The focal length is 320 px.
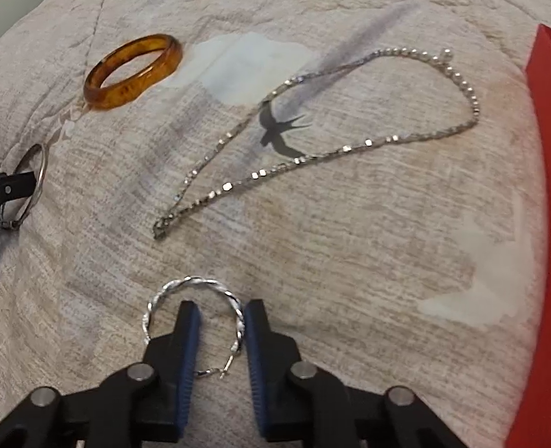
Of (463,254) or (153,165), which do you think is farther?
(153,165)

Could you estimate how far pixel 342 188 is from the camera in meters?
0.118

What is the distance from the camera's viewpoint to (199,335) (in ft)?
0.332

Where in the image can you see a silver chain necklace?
(331,156)

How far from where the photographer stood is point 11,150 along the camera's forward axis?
6.68 inches

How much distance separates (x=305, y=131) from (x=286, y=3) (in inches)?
5.40

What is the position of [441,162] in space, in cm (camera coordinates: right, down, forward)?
(6.9, -2.5, 11.8)

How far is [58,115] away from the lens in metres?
0.174

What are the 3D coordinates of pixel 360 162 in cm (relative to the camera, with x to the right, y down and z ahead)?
(3.4, -2.4, 12.2)

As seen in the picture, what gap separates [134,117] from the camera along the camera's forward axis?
0.153m

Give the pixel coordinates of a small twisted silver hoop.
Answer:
(173, 286)

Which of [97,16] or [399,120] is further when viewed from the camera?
[97,16]

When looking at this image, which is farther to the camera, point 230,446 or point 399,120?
point 399,120

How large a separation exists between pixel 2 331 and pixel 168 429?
131 millimetres

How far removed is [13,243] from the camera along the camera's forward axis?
13.9 centimetres

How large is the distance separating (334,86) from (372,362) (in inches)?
4.74

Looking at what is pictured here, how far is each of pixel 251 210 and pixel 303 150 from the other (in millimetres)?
33

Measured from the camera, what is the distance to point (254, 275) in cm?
10.9

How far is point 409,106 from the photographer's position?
0.135 m
